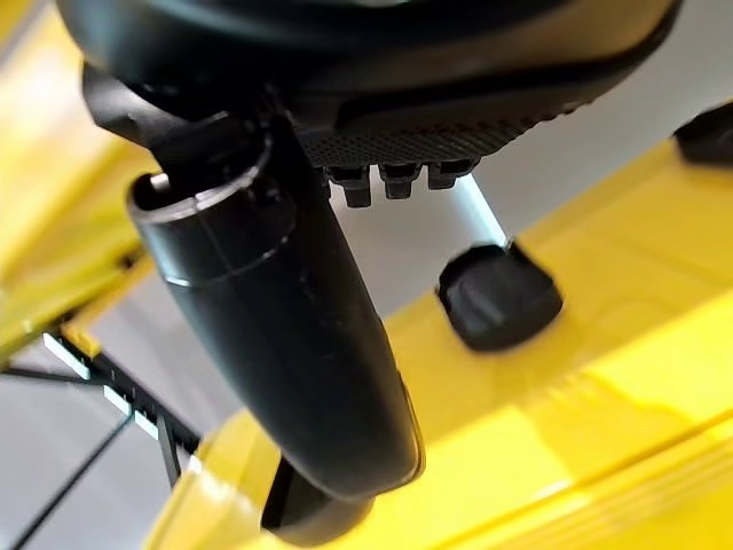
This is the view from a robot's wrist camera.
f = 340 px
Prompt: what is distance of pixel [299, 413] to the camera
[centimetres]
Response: It's 6.9 cm away.

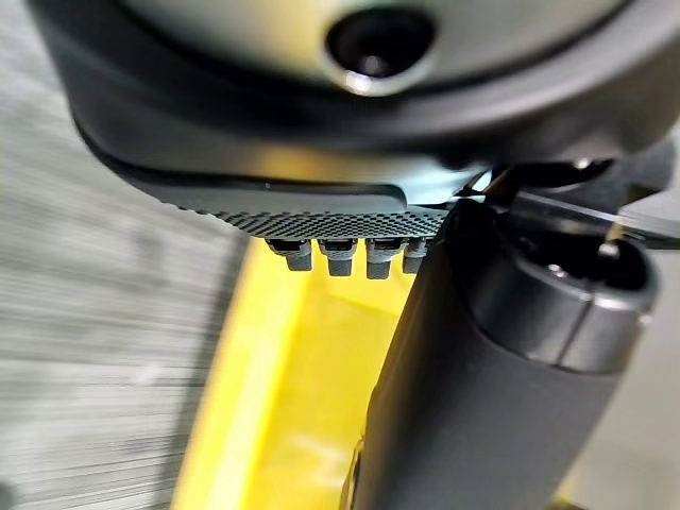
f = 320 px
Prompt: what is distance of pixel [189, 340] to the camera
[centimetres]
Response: It's 60.9 cm away.

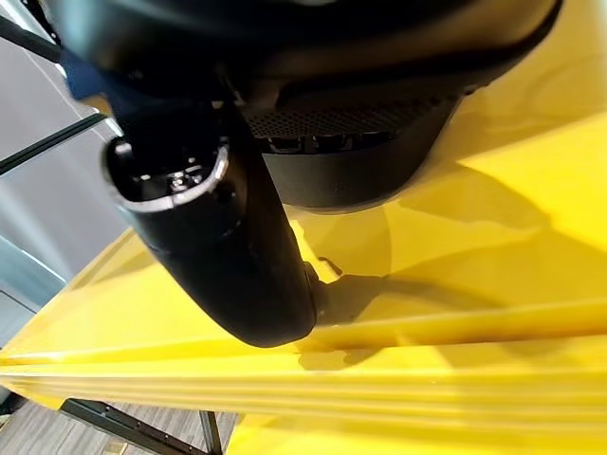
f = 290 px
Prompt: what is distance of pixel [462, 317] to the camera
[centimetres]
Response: It's 8.3 cm away.

